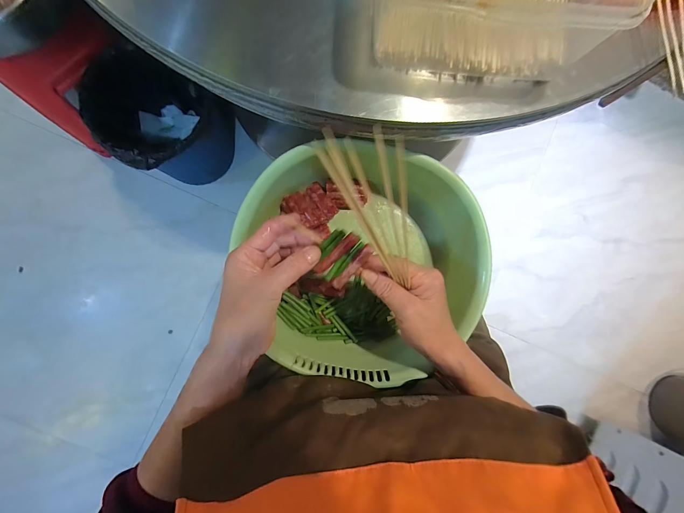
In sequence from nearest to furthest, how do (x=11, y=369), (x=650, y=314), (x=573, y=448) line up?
(x=573, y=448) → (x=11, y=369) → (x=650, y=314)

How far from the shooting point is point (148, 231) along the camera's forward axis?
95.8cm

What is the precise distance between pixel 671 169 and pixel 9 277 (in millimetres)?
2133

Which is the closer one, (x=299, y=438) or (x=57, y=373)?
(x=299, y=438)

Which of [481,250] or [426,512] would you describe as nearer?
[426,512]

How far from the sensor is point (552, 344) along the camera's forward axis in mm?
1001

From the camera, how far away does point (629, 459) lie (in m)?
0.792

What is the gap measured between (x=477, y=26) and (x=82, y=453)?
1.376 metres

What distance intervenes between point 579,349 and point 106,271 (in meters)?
1.507

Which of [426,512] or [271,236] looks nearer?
[426,512]

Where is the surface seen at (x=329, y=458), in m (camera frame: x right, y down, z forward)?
(-0.009, 0.142, 0.219)

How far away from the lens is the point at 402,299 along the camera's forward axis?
302mm

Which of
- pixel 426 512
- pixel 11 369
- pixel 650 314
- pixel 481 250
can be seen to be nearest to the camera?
pixel 426 512

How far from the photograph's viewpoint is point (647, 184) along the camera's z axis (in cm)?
102.8

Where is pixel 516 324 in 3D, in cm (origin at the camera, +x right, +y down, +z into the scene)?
(56.4, 21.8, 100.7)

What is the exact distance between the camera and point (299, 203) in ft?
1.305

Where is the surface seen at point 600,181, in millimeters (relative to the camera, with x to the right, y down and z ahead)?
(854, -248, 1030)

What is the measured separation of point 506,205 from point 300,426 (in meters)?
1.027

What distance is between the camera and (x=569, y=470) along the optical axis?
212 millimetres

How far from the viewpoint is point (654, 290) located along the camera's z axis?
3.340 feet

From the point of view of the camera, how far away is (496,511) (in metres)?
0.179

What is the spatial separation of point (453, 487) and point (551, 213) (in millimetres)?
1091

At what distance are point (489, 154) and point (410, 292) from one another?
2.980 feet
